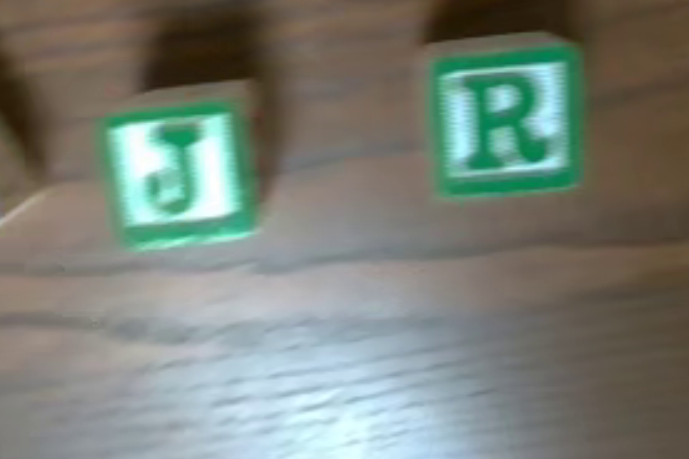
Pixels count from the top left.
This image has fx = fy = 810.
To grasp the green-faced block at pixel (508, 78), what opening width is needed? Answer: Maybe 3.1 centimeters.
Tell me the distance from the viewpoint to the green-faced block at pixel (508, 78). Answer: Close to 16.2 centimeters.
